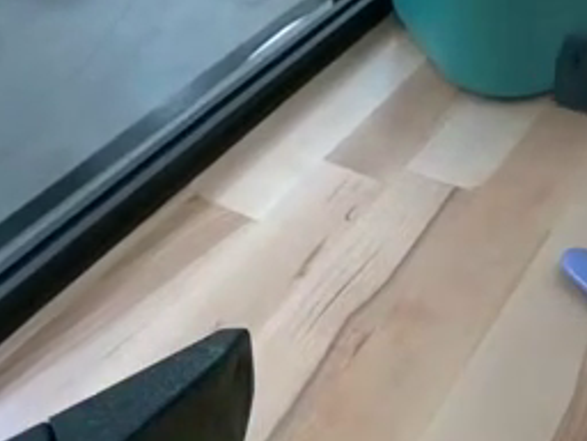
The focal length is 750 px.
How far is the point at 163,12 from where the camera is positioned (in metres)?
2.46

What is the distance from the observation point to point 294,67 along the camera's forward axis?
1.491 ft

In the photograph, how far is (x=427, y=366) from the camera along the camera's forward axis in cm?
30.1

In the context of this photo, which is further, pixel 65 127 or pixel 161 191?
pixel 65 127

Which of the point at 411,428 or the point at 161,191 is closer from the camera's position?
the point at 411,428

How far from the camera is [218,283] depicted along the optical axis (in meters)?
0.36

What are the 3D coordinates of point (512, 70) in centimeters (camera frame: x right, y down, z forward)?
(12.1, -8.3, 39.9)

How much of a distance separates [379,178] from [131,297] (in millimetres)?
135

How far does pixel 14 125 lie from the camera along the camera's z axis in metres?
2.11

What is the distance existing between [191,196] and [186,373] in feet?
1.03

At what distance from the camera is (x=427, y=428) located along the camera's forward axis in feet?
0.92

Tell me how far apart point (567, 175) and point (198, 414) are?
320mm

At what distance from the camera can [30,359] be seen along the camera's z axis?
342 millimetres

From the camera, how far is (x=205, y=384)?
9.3cm

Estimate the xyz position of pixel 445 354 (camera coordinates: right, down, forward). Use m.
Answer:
(0.064, 0.056, 0.303)

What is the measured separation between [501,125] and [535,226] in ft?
0.27

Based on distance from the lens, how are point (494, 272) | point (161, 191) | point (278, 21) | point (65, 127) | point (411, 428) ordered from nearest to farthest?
point (411, 428), point (494, 272), point (161, 191), point (65, 127), point (278, 21)

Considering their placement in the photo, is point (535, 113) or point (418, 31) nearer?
point (535, 113)

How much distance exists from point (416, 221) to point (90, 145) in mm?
1729

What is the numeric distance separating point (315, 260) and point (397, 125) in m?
0.11

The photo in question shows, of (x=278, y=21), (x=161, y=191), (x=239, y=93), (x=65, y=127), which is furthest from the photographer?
(x=278, y=21)

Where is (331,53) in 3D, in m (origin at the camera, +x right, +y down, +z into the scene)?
(0.025, -0.105, 0.475)

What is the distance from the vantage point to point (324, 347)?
318 millimetres
